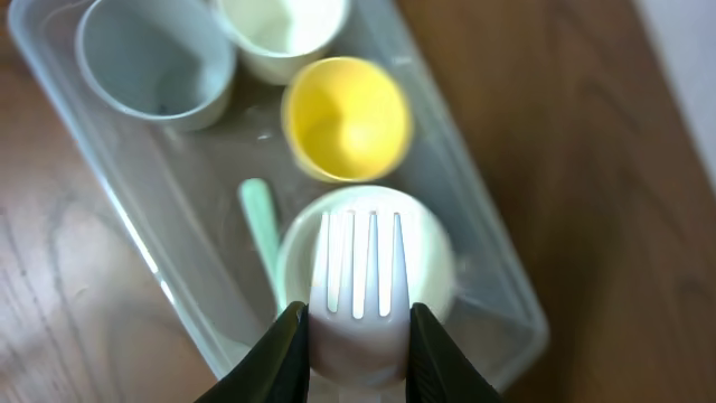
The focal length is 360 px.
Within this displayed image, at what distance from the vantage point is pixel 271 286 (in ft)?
0.968

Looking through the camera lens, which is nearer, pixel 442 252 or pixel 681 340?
pixel 442 252

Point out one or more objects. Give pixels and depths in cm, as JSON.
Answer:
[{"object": "white bowl", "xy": [431, 263], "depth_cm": 25.9}, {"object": "white fork", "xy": [358, 269], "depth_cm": 9.0}, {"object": "container", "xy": [185, 196], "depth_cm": 28.3}]

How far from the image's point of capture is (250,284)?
0.292 meters

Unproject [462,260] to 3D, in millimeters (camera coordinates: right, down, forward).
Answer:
(99, 55, 333)

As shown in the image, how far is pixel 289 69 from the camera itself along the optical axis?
0.747 feet

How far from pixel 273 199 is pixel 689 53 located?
440 millimetres

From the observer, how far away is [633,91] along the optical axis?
38.1 centimetres

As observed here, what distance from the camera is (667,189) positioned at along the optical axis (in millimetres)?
387

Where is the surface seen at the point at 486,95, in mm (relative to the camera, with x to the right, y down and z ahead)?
(125, -99, 344)

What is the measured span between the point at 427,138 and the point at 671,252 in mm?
302

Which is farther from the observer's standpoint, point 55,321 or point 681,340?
point 681,340

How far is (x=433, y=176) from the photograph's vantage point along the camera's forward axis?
0.329m

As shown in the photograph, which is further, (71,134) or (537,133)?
(537,133)

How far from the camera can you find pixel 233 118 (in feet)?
0.960

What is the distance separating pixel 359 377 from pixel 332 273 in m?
0.025

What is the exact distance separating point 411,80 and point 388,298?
278mm

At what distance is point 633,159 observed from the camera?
0.379m
